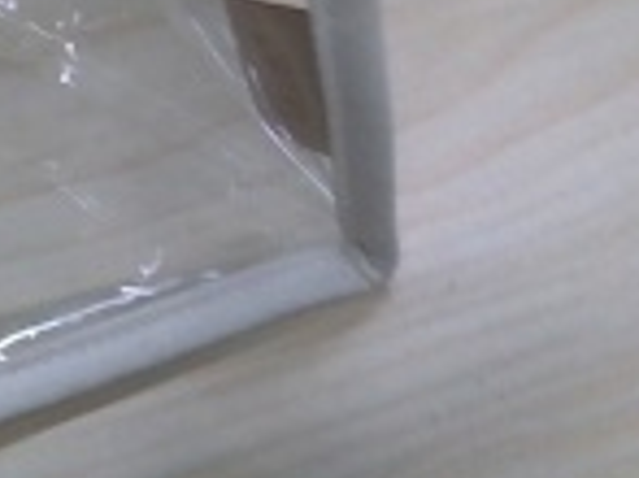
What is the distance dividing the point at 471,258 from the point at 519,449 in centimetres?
3.9

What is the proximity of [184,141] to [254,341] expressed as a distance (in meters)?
0.05

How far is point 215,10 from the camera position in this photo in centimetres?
22.2

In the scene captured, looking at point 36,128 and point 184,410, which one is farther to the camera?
point 36,128

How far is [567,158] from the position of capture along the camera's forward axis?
8.04 inches

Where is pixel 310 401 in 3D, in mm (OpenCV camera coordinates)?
(-2, 30, 173)

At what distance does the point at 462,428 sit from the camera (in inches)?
6.78

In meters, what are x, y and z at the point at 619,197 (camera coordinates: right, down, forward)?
(0.061, -0.009, 0.200)

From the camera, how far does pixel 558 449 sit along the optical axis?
171mm

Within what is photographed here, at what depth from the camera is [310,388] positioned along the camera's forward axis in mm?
174

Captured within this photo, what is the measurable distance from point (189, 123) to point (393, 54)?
0.164 feet

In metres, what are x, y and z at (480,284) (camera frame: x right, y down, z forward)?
(0.031, 0.009, 0.187)

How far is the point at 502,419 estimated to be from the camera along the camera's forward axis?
0.17 metres

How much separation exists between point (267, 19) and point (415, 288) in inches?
3.03

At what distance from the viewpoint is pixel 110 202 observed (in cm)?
19.3

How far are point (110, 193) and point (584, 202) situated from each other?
98 mm

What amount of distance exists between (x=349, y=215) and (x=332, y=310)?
0.072 ft

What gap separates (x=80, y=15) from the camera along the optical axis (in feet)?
0.72

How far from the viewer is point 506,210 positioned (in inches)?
7.75
